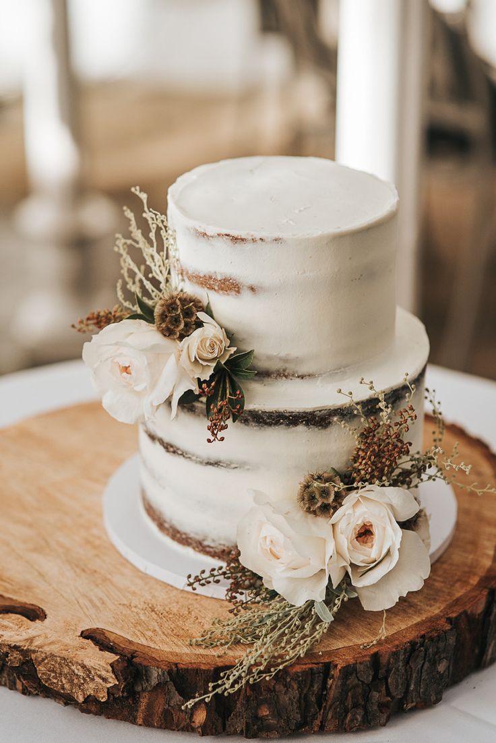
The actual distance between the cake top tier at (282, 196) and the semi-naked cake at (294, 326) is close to 9.1 cm.
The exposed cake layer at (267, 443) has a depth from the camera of 103.9 cm.
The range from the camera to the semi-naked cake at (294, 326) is 102.6 cm.
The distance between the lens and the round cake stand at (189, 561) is 110.5 cm.
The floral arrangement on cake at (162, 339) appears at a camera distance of 102.4 cm.
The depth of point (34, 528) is 116.5 cm.
